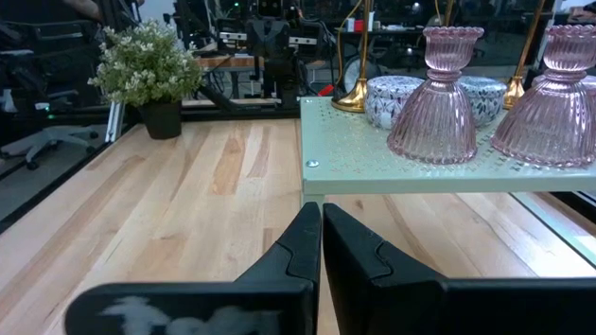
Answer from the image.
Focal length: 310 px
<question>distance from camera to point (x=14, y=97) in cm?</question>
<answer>Roughly 67.8 cm.</answer>
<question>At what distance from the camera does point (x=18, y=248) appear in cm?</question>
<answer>Roughly 34.8 cm.</answer>
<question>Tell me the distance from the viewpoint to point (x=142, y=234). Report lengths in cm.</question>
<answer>Roughly 36.8 cm.</answer>
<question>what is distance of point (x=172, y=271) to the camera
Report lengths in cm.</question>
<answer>Roughly 31.5 cm.</answer>
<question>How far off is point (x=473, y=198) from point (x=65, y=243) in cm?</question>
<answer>Roughly 52.3 cm.</answer>
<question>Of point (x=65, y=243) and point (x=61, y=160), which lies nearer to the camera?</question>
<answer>Point (x=65, y=243).</answer>
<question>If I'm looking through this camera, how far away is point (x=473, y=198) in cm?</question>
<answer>Roughly 43.1 cm.</answer>
